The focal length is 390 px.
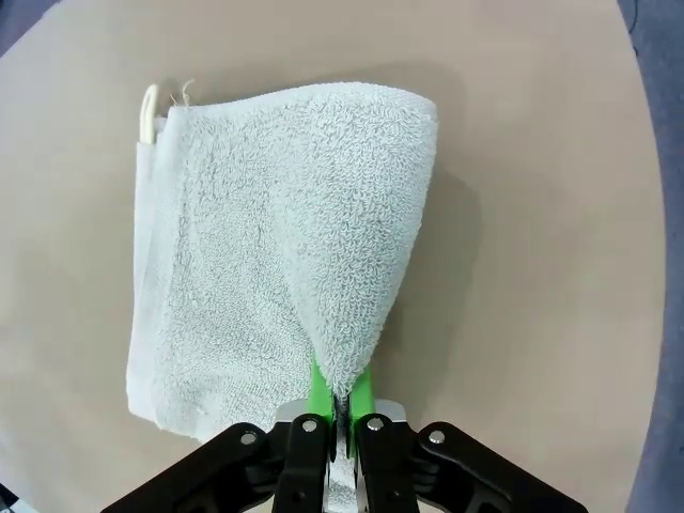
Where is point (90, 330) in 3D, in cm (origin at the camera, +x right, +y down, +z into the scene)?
(-19.1, 5.0, 24.5)

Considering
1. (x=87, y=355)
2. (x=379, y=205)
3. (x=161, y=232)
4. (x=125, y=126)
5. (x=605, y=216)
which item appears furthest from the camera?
(x=87, y=355)

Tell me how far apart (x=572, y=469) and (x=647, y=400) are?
0.06m

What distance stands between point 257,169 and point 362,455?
11.7 cm

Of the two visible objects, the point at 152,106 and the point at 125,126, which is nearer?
the point at 152,106

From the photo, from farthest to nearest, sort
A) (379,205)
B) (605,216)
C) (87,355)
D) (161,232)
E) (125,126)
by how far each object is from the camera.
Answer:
(87,355) > (125,126) > (161,232) > (605,216) > (379,205)

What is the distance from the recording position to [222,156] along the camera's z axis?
16.4 centimetres

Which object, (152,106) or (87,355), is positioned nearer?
(152,106)

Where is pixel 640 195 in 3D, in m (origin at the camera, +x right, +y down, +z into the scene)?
(0.147, -0.034, 0.149)

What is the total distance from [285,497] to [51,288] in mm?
291

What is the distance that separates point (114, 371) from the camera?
0.24 meters

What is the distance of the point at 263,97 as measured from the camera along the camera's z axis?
15.1 centimetres

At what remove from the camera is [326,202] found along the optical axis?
0.13 meters

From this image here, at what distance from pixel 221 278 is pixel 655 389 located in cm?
23.7

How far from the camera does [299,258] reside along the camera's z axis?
0.14m

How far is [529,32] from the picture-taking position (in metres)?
0.15

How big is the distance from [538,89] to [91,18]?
0.33 m

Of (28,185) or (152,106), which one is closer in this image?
(152,106)

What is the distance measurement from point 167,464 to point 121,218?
182 mm

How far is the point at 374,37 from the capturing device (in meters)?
0.17

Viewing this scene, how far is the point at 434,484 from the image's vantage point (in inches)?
3.38

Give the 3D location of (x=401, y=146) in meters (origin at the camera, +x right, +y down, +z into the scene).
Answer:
(0.019, -0.039, 0.124)

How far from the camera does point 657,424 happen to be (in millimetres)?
157
